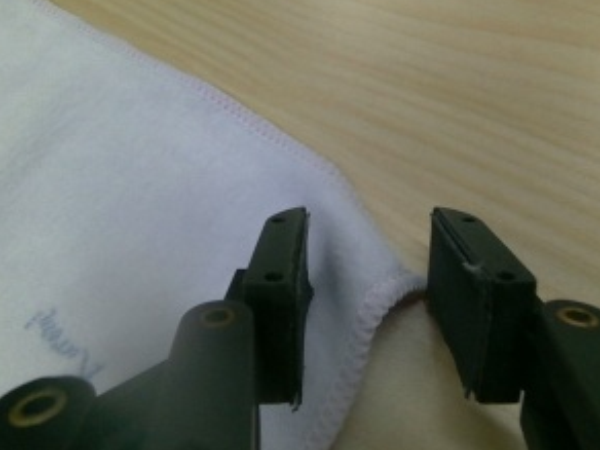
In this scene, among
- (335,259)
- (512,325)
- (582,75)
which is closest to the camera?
(512,325)

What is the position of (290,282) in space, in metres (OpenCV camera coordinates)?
(-0.001, 0.009, 0.074)

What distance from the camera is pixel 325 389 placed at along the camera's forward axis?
0.091 meters

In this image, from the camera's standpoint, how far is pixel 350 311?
0.308 feet

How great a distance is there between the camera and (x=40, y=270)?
0.128 metres

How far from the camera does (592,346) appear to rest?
0.059 m

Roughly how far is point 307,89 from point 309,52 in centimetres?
1.7

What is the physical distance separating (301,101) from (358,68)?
2.3cm

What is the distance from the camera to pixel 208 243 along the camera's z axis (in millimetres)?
121

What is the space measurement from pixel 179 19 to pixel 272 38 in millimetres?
40

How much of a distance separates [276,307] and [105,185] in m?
0.091

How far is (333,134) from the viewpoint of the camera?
0.137 m

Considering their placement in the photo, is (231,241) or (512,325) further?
(231,241)

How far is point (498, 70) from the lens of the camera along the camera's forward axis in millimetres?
138

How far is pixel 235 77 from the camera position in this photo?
0.155 meters

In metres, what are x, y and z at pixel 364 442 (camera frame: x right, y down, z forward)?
(0.013, 0.043, 0.088)

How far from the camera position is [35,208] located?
0.463 ft

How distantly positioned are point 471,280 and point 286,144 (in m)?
0.072

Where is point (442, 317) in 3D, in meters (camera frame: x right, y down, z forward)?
(0.029, 0.019, 0.088)

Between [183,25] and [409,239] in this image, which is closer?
[409,239]

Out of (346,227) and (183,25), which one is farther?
(183,25)

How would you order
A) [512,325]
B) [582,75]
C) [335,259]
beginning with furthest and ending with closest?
[582,75] → [335,259] → [512,325]

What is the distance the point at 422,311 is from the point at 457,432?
31 mm
